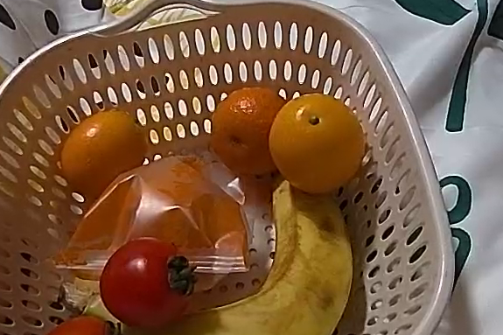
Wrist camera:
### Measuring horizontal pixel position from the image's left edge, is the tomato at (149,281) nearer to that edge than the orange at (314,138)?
yes

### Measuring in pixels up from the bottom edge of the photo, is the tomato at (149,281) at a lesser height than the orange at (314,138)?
yes

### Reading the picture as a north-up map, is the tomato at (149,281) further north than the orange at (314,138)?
no

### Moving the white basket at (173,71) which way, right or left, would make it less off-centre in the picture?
right

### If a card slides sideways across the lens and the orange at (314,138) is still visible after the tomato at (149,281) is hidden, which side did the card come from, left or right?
left

